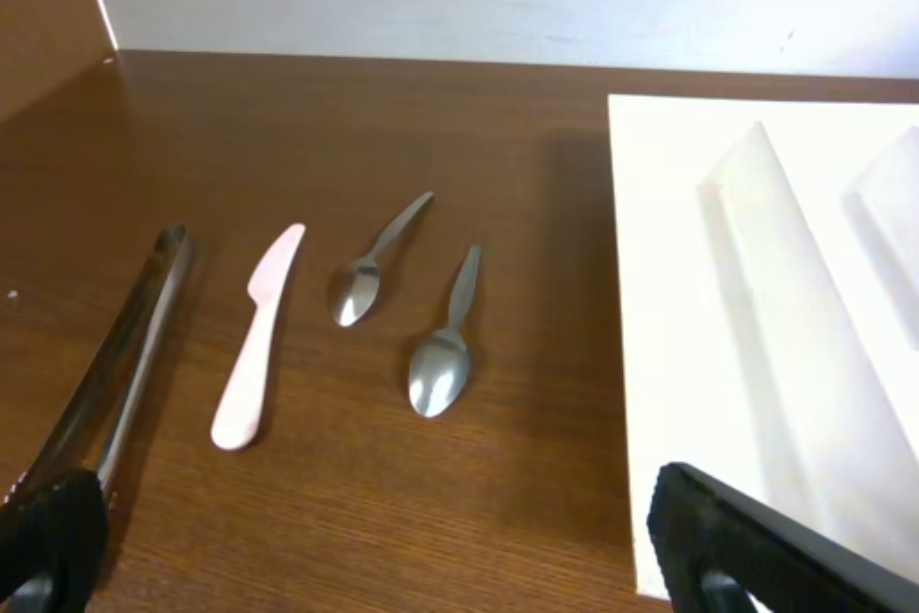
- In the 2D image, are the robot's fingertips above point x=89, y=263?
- No.
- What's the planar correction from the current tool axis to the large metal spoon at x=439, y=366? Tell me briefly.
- Move the gripper 2.7 centimeters right and 7.9 centimeters down.
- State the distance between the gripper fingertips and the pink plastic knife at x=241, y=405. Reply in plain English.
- Straight-line range from the fingertips to the pink plastic knife at x=241, y=405: 19.4 centimeters.
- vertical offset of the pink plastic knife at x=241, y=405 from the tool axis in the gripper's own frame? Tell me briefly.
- You'd move 9.7 centimeters down.
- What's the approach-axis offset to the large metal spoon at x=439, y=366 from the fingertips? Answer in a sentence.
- Depth-wise, along the approach, the large metal spoon at x=439, y=366 lies in front of the fingers by 16.0 centimeters.
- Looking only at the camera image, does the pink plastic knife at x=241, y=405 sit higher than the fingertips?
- Yes.
